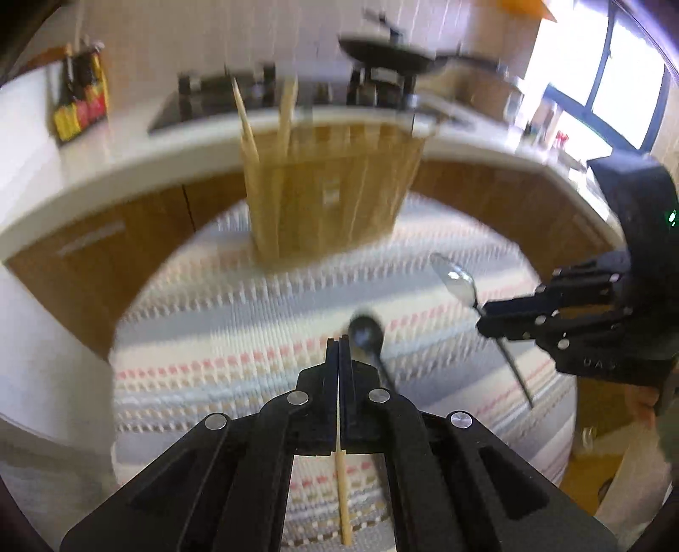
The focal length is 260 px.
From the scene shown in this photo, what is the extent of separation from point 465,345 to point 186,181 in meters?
0.409

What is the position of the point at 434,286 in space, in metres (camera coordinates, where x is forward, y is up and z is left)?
(0.316, -0.006, -0.121)

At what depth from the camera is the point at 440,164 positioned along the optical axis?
19.36 inches

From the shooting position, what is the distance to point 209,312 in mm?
251

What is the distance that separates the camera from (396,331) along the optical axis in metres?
0.272

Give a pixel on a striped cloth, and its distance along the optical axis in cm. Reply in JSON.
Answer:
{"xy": [255, 306], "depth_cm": 26.5}

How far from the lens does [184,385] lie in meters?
0.202

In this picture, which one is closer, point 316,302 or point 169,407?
point 169,407

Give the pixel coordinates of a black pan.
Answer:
(391, 53)

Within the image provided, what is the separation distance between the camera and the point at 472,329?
28.7 cm

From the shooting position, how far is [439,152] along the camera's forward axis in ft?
1.442

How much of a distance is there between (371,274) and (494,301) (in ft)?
0.521

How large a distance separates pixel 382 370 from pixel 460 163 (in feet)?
1.661

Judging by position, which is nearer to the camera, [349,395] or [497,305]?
[349,395]

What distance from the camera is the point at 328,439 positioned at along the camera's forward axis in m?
0.067

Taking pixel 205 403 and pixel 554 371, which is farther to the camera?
pixel 554 371

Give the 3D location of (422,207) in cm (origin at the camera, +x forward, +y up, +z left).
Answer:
(41.4, 12.7, -14.1)

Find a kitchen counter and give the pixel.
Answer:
(127,149)

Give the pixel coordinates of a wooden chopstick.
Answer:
(343,497)

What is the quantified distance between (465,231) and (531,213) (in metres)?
0.693

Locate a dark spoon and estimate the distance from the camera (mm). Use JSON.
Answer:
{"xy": [368, 336], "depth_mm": 253}

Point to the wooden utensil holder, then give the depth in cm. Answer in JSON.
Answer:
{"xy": [331, 191], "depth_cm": 22.8}

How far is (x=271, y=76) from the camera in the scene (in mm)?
455
